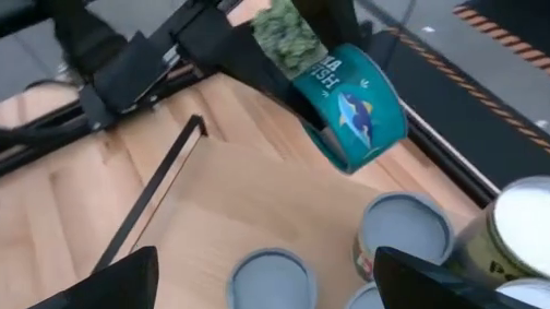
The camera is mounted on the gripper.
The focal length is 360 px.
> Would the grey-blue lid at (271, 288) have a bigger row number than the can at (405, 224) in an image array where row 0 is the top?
yes
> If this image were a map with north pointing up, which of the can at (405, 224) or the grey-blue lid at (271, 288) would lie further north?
the can
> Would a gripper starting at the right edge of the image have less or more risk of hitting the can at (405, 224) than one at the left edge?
more
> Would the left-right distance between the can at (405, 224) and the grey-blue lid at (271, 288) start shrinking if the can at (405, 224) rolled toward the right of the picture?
no
